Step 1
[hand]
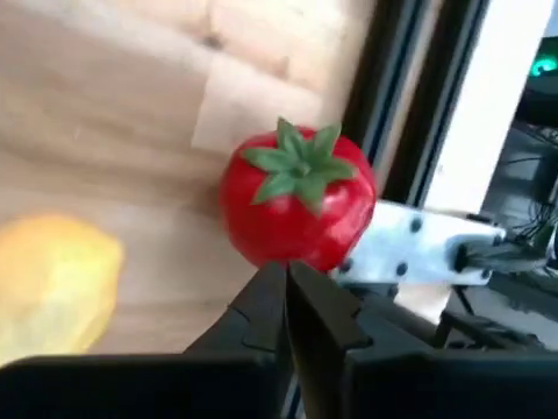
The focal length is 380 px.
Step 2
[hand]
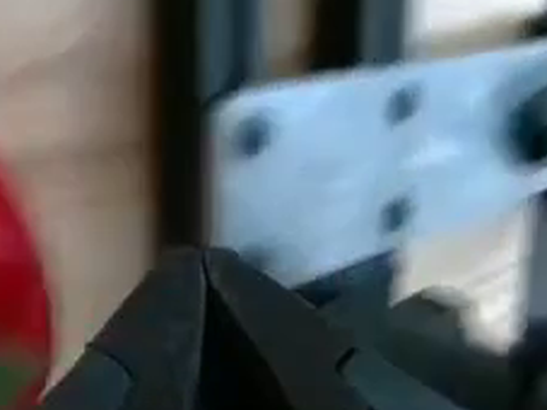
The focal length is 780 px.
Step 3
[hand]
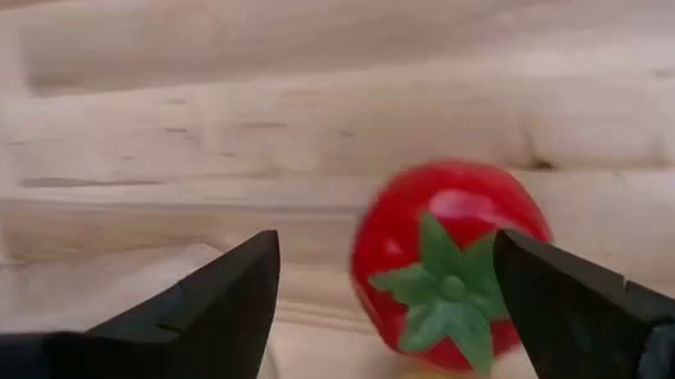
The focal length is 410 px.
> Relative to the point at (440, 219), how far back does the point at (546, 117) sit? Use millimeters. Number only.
26
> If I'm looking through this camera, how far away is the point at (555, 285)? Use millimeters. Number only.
78
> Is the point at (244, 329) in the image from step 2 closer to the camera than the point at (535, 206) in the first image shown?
Yep.
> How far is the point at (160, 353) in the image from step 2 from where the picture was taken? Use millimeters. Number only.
74
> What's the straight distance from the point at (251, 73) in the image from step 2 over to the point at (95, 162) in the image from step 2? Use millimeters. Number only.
42
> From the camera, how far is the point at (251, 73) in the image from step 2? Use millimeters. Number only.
180
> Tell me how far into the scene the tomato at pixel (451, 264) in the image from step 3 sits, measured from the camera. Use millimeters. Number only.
127
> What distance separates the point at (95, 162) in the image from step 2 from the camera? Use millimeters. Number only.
178
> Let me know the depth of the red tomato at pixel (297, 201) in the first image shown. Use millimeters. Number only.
153
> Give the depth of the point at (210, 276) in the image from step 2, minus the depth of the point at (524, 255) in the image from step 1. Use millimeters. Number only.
-216
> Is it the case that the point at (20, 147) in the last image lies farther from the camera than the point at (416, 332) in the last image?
Yep.
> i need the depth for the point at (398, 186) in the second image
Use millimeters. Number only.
223
